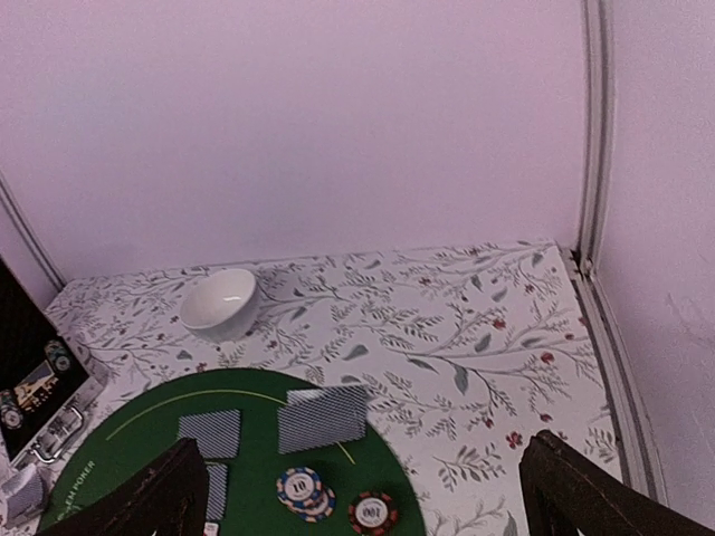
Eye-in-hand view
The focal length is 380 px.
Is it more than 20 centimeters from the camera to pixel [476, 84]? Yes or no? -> yes
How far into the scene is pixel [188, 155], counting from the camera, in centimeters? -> Approximately 54.0 centimeters.
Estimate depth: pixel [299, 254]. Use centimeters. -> Around 62.8 centimeters.
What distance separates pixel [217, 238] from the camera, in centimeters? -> Roughly 63.8 centimeters from the viewpoint.
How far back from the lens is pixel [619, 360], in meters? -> Maybe 0.366 meters.
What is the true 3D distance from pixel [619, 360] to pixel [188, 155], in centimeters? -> roughly 66.3 centimeters
